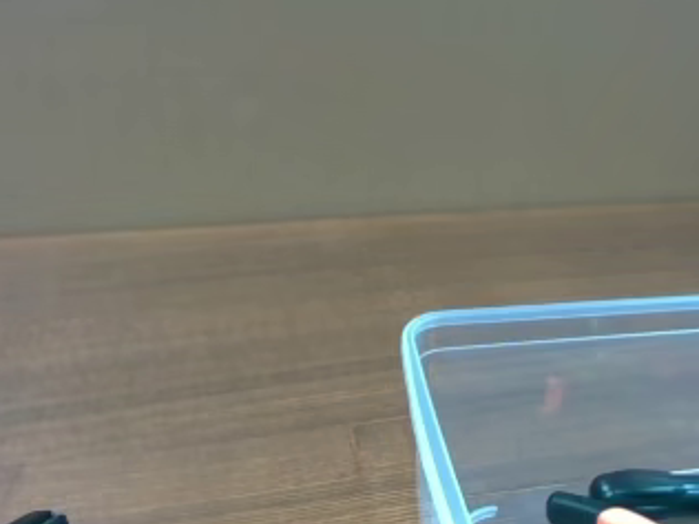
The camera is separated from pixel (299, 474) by 356 mm.
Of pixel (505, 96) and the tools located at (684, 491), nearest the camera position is the tools located at (684, 491).
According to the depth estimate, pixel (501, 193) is 657 mm from the camera.
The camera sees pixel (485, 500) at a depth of 338 mm.
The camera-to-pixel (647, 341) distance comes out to 319 mm.
